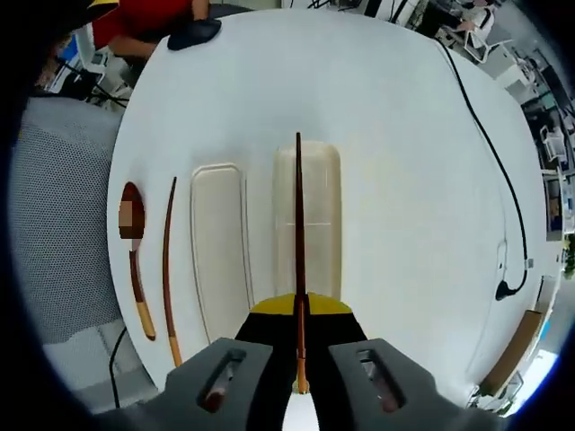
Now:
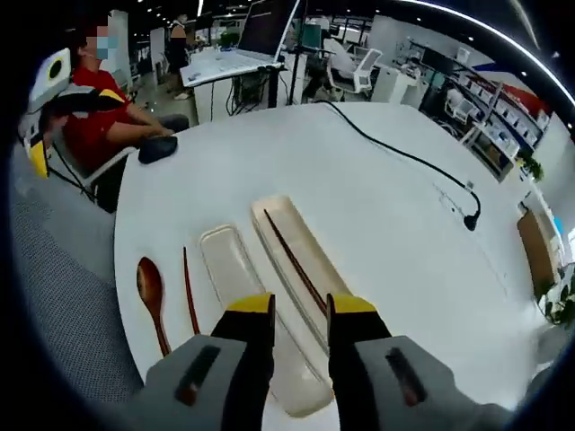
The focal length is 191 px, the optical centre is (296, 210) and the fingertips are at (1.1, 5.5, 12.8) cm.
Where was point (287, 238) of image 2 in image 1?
[308, 211]
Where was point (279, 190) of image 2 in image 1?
[328, 137]
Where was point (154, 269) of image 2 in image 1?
[138, 198]
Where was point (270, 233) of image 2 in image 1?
[290, 195]
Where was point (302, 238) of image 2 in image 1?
[329, 220]
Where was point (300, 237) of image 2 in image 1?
[327, 217]
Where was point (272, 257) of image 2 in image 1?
[275, 229]
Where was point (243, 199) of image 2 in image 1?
[275, 131]
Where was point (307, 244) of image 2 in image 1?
[330, 234]
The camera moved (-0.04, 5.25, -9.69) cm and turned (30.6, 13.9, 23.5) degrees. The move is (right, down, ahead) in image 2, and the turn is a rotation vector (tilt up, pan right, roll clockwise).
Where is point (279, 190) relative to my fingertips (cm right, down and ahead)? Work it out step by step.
Match in image 1: (328, 137)
Lens distortion: too large to triangulate
Depth by eye ~ 28.6 cm
Right of the camera = (x - centre x) * depth / focal length = (279 - 296) * 28.6 / 191 = -2.5 cm
Down from the camera = (y - centre y) * depth / focal length = (190 - 210) * 28.6 / 191 = -3.0 cm
From the fingertips = (right, down, depth) - fingertips = (-2.5, -3.0, 28.6) - (1.1, 5.5, 12.8) = (-3.6, -8.5, 15.8) cm
Between the fingers? no
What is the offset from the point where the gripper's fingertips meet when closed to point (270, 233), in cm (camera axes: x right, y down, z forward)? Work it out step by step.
Match in image 1: (290, 195)
Lens distortion: small
Corrected for the turn = (290, 195) rotated by (-30.6, -13.9, -23.5) degrees = (256, 318)
Disparity in y = 318 - 233 = 85 px
Pixels from centre = 318 - 210 = 108 px
Depth = (focal length * move down - pixels from centre * move ahead) / disparity = (191 * 5.25 - 108 * (-9.69)) / 85 = (1002.75 - (-1046.52)) / 85 = 2049.27 / 85 = 24.1 cm
Right of the camera = (x - centre x) * depth / focal length = (270 - 296) * 24.1 / 191 = -3.3 cm
Down from the camera = (y - centre y) * depth / focal length = (233 - 210) * 24.1 / 191 = 2.9 cm
From the fingertips = (right, down, depth) - fingertips = (-3.3, 2.9, 24.1) - (1.1, 5.5, 12.8) = (-4.4, -2.6, 11.3) cm
Between the fingers? no
